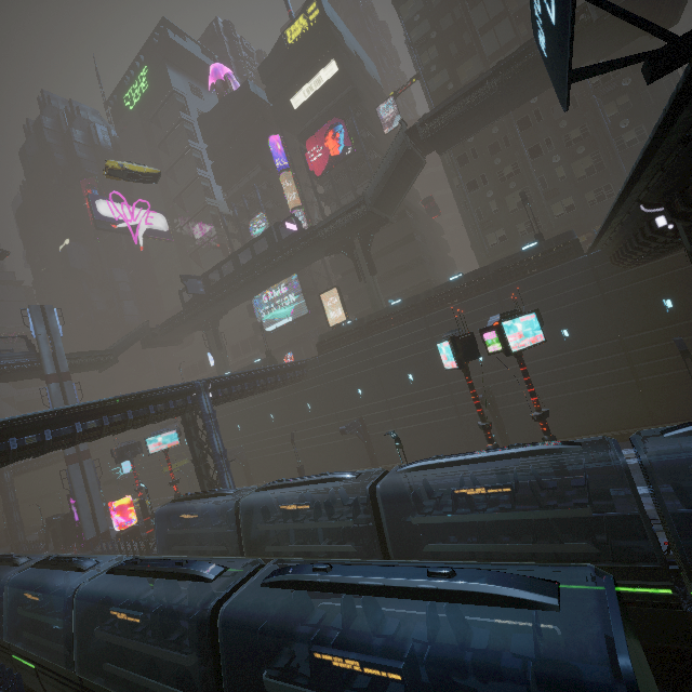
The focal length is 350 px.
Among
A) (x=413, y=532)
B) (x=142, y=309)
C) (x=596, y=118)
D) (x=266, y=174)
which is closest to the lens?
(x=413, y=532)

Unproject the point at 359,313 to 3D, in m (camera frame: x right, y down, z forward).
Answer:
(1.81, -4.42, 46.41)

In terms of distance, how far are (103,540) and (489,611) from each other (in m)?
38.7

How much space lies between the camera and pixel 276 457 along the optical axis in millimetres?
40062

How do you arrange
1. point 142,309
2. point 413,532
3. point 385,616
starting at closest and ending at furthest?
point 385,616
point 413,532
point 142,309

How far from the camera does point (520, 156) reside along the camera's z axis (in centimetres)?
3456

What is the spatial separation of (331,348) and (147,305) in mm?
62275

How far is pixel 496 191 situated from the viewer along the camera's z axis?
114 feet

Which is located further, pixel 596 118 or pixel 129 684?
pixel 596 118

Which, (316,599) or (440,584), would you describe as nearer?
(440,584)

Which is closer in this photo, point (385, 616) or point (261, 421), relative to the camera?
point (385, 616)

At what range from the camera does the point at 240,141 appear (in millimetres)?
52781

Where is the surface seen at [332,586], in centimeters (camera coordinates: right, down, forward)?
(-28, 494, 711)

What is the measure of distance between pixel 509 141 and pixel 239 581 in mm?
42073

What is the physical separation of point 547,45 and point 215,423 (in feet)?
85.9

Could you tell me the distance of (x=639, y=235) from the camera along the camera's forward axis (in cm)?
1434

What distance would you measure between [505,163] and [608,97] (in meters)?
8.80

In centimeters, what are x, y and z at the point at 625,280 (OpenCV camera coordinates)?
(1810, -424, 2241)

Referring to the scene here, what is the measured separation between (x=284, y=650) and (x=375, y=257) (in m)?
41.2

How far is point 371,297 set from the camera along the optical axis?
3519 centimetres

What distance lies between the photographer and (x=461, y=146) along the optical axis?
35.9 m

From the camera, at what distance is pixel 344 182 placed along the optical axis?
45.4 meters

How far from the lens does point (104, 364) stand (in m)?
45.3
